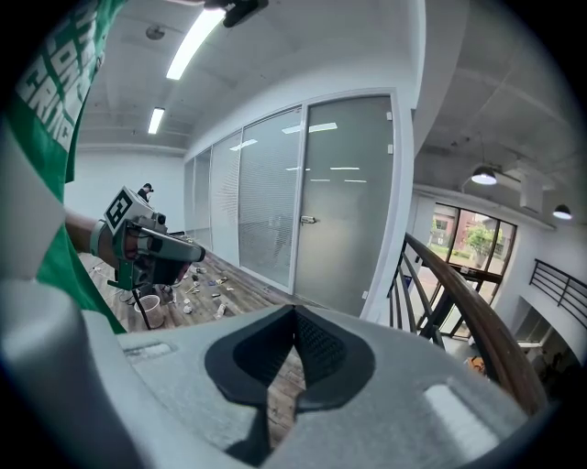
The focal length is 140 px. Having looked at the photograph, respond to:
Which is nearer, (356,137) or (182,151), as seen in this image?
(356,137)

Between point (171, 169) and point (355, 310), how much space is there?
5647 mm

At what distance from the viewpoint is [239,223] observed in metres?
2.127

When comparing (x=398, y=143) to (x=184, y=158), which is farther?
(x=184, y=158)

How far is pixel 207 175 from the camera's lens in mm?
2569

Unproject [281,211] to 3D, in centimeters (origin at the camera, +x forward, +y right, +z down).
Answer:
(164.2, -16.6, -29.1)

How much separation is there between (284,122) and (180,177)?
163.85 inches

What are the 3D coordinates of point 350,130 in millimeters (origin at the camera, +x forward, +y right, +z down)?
(1082, 528, -996)

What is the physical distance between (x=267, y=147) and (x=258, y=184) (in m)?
0.498

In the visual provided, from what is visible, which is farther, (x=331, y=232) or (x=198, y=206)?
(x=198, y=206)

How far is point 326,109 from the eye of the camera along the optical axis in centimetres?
115.2

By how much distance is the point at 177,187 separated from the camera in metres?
3.523

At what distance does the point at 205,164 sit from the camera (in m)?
2.578

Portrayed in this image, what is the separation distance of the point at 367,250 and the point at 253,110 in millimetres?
2429

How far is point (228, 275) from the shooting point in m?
2.078

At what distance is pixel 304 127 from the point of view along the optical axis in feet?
4.213

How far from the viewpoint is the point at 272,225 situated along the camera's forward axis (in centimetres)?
175.0

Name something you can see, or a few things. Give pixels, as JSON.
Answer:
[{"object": "frosted glass door", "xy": [344, 205]}]
